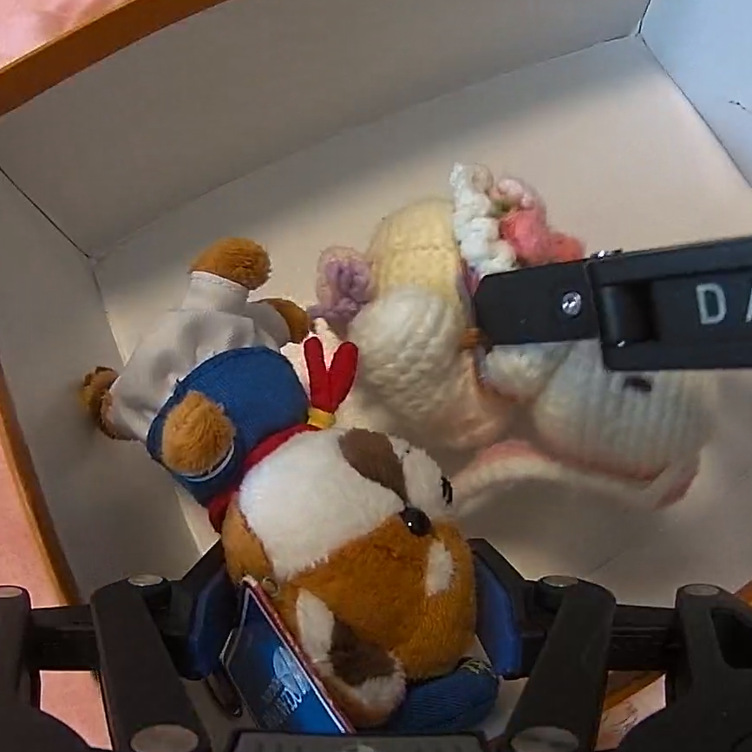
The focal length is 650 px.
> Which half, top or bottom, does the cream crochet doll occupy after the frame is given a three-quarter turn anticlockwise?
bottom
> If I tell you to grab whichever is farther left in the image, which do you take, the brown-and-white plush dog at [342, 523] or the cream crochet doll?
the brown-and-white plush dog
